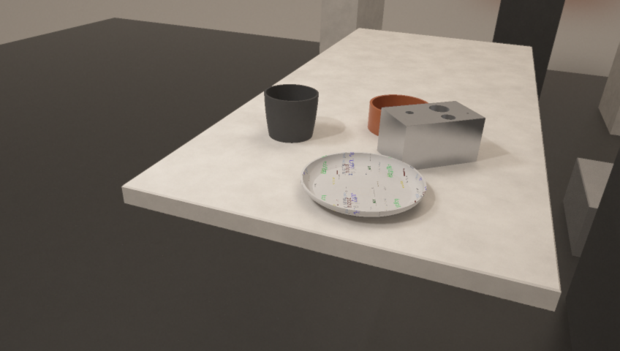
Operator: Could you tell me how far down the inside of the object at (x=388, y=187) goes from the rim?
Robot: 1.6 centimeters.
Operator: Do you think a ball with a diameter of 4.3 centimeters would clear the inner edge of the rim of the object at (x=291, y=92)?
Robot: Yes.
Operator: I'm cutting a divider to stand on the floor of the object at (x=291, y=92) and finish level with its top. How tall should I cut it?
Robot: 7.0 centimeters.
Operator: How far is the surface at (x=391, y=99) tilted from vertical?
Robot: 0 degrees.
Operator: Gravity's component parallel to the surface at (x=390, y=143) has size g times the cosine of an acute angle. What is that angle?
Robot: 0 degrees.
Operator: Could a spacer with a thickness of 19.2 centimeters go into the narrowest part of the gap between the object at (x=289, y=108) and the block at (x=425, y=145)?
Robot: No.
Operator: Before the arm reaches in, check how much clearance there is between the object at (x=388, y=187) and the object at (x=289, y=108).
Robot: 9.4 centimeters.
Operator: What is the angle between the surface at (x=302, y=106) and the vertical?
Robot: 2 degrees.
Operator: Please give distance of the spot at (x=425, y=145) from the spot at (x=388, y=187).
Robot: 9.9 centimeters.
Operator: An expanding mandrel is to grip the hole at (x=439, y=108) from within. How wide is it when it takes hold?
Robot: 3.2 centimeters.
